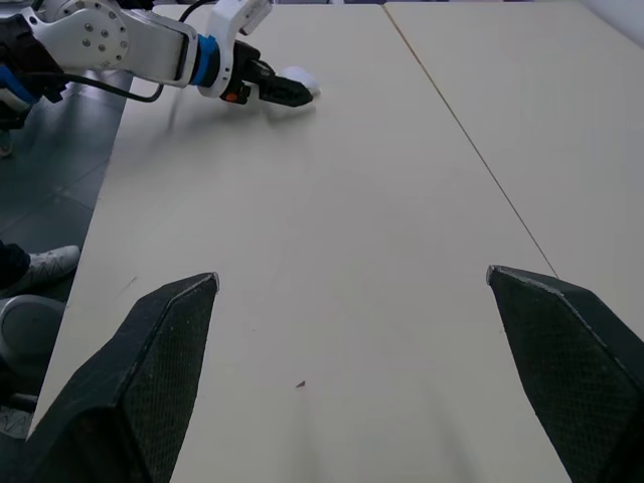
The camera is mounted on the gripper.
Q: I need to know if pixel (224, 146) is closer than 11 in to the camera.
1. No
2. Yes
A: 1
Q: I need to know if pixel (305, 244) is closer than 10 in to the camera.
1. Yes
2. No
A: 2
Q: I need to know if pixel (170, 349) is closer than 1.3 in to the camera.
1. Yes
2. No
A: 2
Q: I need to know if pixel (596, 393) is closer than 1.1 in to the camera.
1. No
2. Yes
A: 1
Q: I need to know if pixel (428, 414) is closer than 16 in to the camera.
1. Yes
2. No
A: 1
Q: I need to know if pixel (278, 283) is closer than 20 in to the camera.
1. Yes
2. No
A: 1
